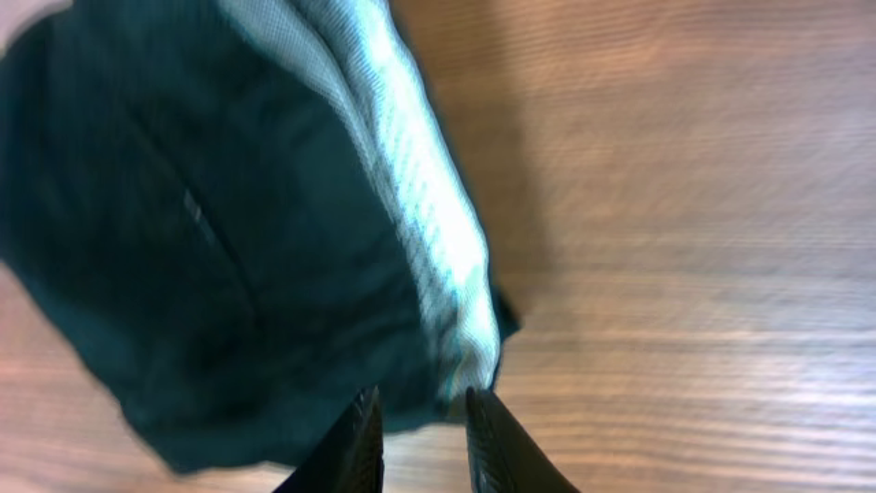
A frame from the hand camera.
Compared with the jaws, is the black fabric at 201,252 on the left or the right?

left

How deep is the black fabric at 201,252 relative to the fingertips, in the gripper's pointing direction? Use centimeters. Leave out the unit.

16.4

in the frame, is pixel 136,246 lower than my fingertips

no

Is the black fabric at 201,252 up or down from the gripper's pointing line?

down

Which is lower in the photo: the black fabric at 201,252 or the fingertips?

the fingertips

